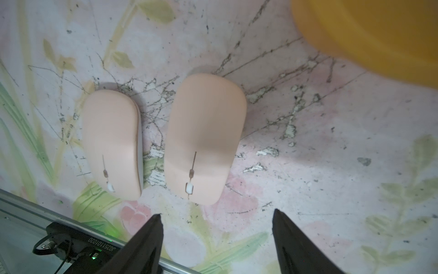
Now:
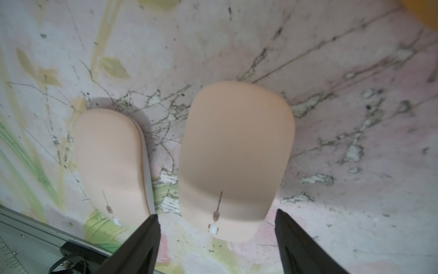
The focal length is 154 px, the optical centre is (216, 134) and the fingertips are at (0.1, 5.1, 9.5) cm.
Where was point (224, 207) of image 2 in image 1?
[198, 168]
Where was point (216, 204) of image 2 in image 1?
[191, 164]
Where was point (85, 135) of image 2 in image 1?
[93, 110]
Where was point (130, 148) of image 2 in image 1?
[129, 121]
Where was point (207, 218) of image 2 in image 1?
[185, 177]
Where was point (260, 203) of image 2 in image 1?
[223, 163]
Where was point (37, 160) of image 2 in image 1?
[41, 136]
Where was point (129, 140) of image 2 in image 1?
[129, 114]
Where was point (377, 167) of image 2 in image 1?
[305, 141]
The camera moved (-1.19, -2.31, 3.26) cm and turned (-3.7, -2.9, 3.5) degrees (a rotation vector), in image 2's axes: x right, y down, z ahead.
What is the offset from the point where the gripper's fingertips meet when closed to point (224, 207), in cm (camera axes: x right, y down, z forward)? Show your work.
Match in image 1: (198, 168)
Lens distortion: small
Corrected for the turn = (198, 168) rotated by (3.7, 2.9, -3.5) degrees = (208, 158)
Shift in y = 158 - 207 = -49 px
Pixels from centre = 158 - 134 = 24 px
Depth = (focal length · move down - pixels from centre · move ahead) / shift = (154 · (-2.31) - 24 · 3.26) / (-49) = (-355.74 - 78.24) / (-49) = -433.98 / (-49) = 8.9 cm
Right of the camera ≈ 0.5 cm
Down from the camera ≈ 3.9 cm
From the fingertips = (right, down, depth) - fingertips = (0.5, 3.9, 8.9) - (0.1, 5.1, 9.5) = (0.4, -1.2, -0.6) cm
Would the fingertips close on that exact spot? maybe
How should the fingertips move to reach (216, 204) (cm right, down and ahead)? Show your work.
Match in image 1: (191, 164)
Lens distortion: small
Corrected for the turn = (191, 164) rotated by (3.7, 2.9, -3.5) degrees = (201, 155)
Shift in y = 155 - 204 = -49 px
Pixels from centre = 155 - 134 = 21 px
Depth = (focal length · move down - pixels from centre · move ahead) / shift = (154 · (-2.31) - 21 · 3.26) / (-49) = (-355.74 - 68.46) / (-49) = -424.2 / (-49) = 8.7 cm
Right of the camera ≈ 0.0 cm
Down from the camera ≈ 3.7 cm
From the fingertips = (right, down, depth) - fingertips = (0.0, 3.7, 8.7) - (0.1, 5.1, 9.5) = (-0.1, -1.4, -0.8) cm
Would the fingertips close on that exact spot? maybe
